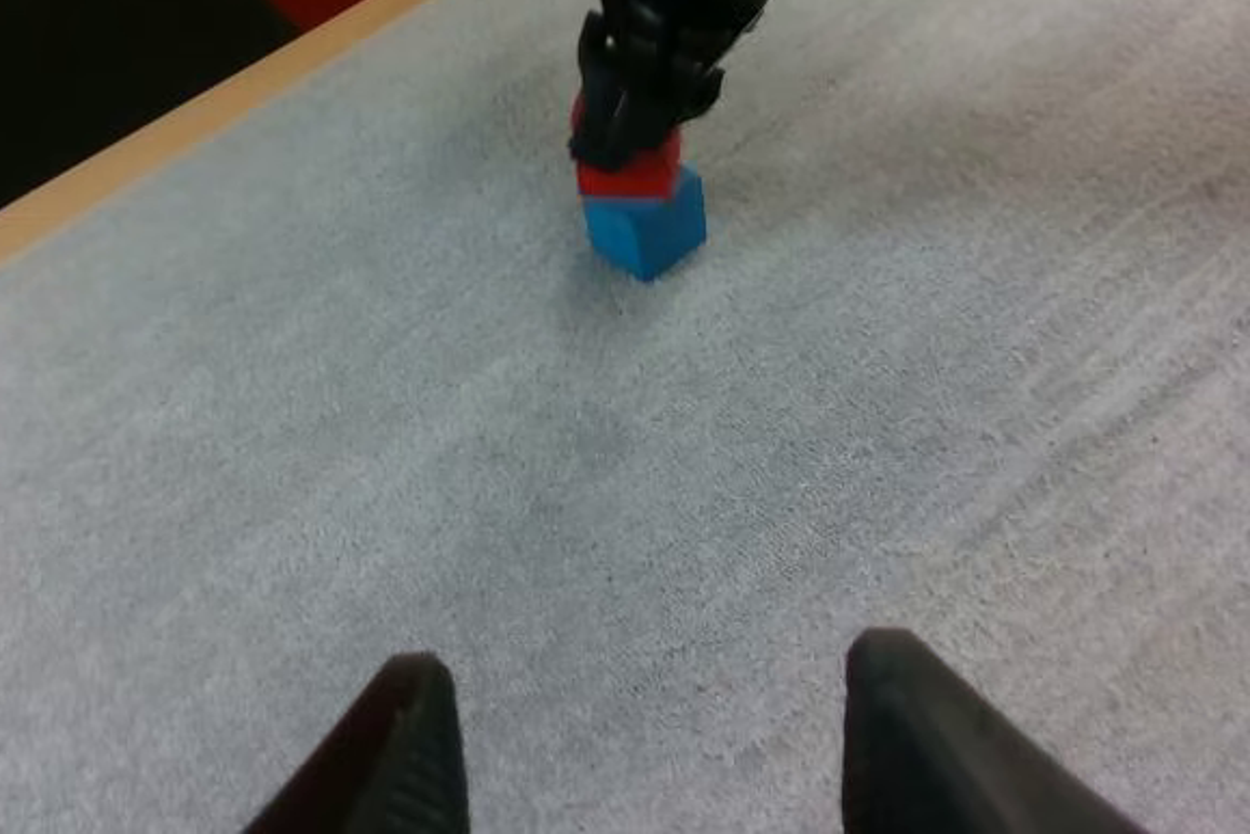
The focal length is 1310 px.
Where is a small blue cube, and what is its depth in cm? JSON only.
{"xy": [642, 238], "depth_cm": 55.7}
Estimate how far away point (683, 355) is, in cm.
54.9
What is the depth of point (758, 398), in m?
0.53
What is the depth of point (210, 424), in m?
0.56
